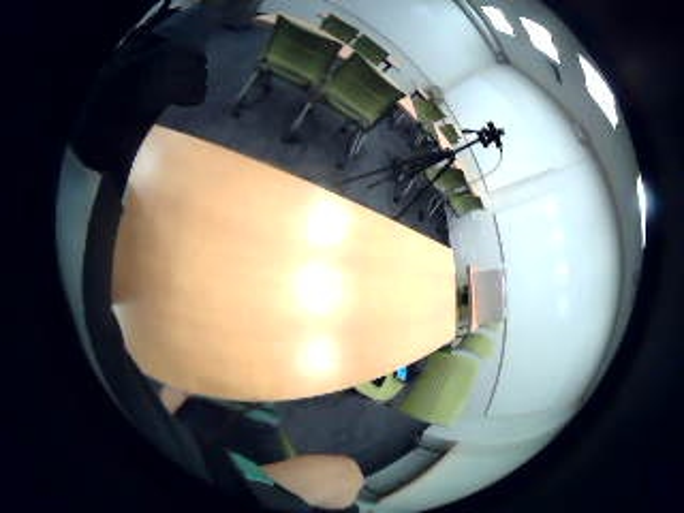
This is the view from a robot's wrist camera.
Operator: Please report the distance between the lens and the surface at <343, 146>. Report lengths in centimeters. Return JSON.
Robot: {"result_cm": 146.7}
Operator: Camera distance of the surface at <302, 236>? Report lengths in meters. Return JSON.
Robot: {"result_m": 0.314}
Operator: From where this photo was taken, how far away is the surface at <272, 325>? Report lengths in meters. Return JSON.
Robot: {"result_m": 0.249}
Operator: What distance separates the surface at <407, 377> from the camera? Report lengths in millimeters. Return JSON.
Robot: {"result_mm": 808}
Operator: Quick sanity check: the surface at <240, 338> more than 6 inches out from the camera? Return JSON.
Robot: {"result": true}
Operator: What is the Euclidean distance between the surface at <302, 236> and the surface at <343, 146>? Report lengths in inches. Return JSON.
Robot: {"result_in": 60.0}
